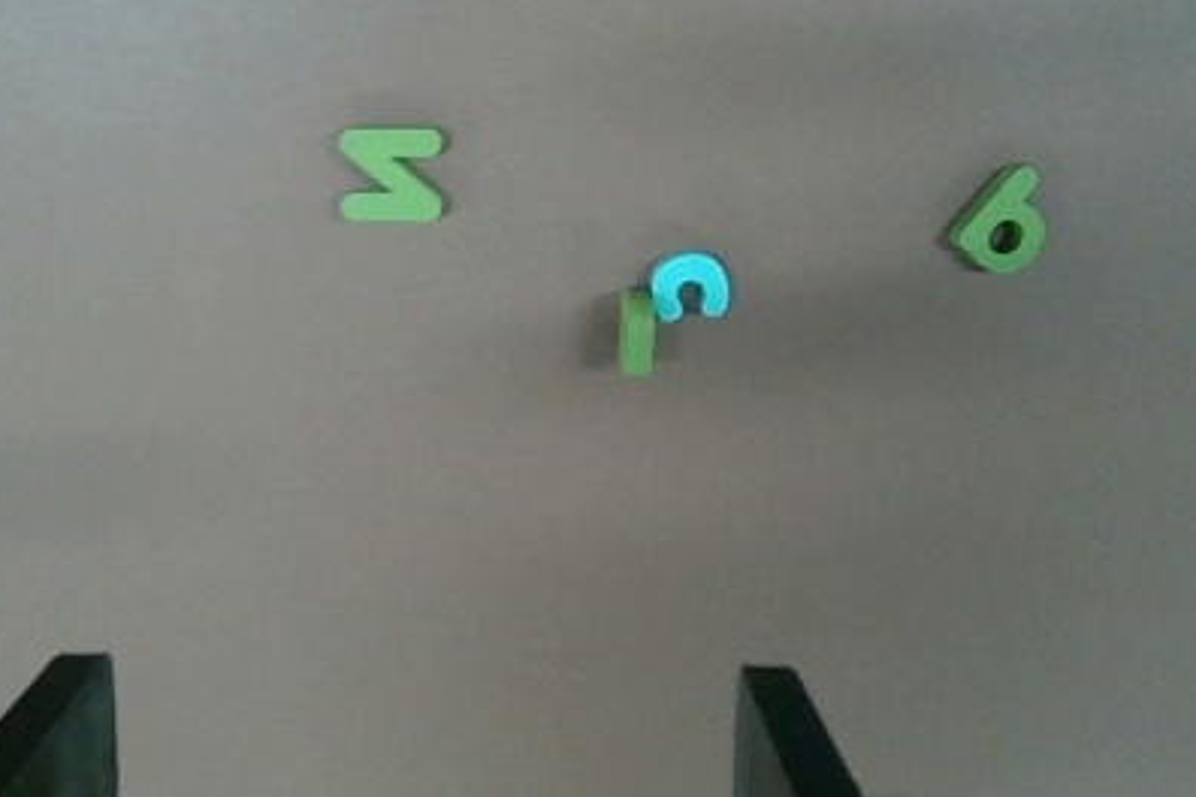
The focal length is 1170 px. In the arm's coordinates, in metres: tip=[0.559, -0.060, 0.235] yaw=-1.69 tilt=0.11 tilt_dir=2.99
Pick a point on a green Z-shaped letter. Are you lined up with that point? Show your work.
Green Z-shaped letter: at (406, 197)
Spot straight below the gripper: (471, 336)
Offset right in the picture: about -0.020 m
Offset up in the picture: about 0.048 m
Picture right, in the arm's axes = (cos(yaw), sin(yaw)) = (cos(-1.69), sin(-1.69)) = (-0.119, -0.993)
Picture up, in the arm's axes = (-sin(yaw), cos(yaw)) = (0.993, -0.119)
Move = offset right * picture right + offset up * picture up = -0.020 * (-0.119, -0.993) + 0.048 * (0.993, -0.119) = (0.050, 0.014) m
Target = tip + move = (0.559, -0.060) + (0.050, 0.014) = (0.609, -0.046) m
Length of the move = sqrt(0.050^2 + 0.014^2) = 0.052 m
Lined up (within 0.02 m)? 0.052 >= 0.02, so no
